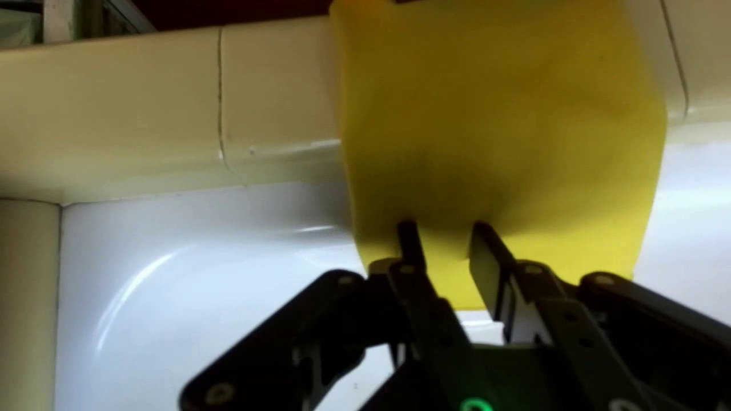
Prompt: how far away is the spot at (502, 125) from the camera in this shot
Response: I'd estimate 0.135 metres.

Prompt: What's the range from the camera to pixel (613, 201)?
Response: Around 0.145 metres.

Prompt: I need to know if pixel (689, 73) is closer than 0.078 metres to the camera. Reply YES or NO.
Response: NO

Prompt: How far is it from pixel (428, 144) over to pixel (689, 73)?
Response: 0.091 metres

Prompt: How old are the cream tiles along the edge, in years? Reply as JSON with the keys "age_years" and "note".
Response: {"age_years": null, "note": "The age of the tiles can't be told from the photo."}

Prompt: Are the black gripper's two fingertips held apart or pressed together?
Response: Held apart

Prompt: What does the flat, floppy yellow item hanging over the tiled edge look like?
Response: A yellow cloth

